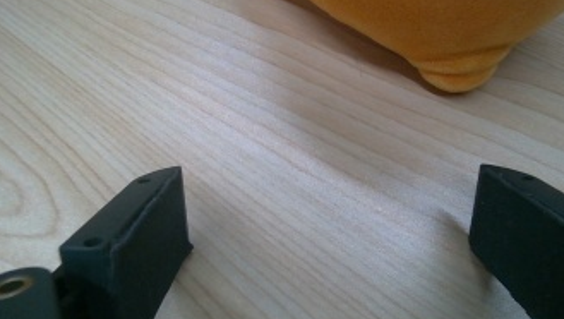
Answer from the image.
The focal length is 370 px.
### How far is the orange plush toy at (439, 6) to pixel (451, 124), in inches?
~1.6 in.

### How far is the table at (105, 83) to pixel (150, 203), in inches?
~3.1 in.

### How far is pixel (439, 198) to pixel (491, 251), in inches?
~1.1 in.

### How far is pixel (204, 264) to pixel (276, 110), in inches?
~2.1 in.

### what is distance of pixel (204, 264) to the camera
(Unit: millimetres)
~100 mm.

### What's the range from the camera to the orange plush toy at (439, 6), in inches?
~3.7 in.

